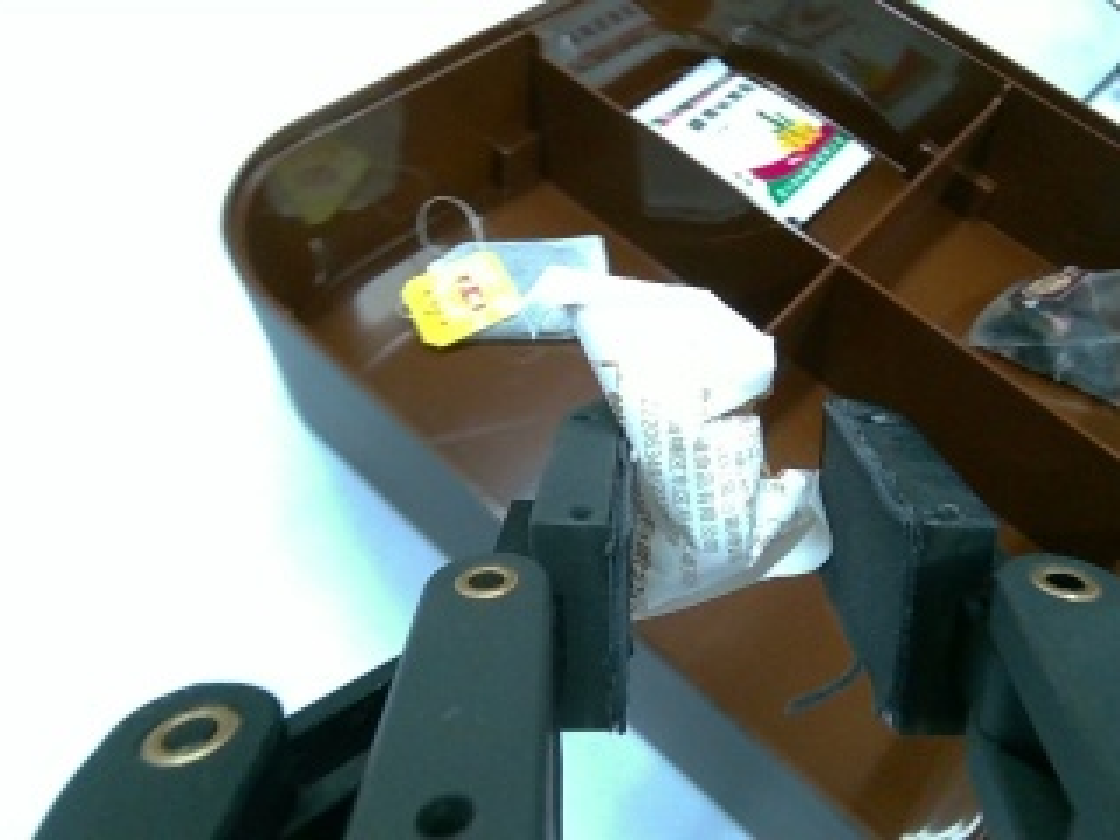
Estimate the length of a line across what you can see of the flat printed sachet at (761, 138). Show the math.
Real span ≈ 8.4 cm
Opposite edges: (675, 77), (835, 191)
Span in pixels = √((835 − 675)² + (191 − 77)²) = 196 px
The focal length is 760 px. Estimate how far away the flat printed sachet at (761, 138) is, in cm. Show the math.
Depth = focal length × real span / span in pixels = 760 × 8.4 / 196 = 32.6 cm
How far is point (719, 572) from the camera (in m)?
0.097
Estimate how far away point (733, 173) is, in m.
0.290
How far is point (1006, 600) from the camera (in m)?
0.067
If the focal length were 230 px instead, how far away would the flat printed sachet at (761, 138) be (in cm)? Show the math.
Depth = focal length × real span / span in pixels = 230 × 8.4 / 196 = 9.9 cm
